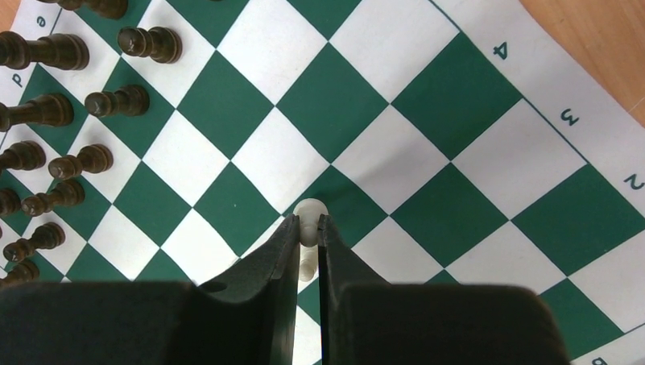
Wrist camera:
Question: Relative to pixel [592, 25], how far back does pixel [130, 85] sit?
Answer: approx. 0.047 m

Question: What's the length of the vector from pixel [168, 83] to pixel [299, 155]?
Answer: approx. 0.074 m

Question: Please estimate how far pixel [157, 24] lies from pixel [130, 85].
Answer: approx. 0.033 m

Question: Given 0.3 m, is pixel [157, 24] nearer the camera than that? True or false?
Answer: true

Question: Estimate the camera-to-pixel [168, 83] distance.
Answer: approx. 0.167 m

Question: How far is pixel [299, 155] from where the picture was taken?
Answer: approx. 0.163 m

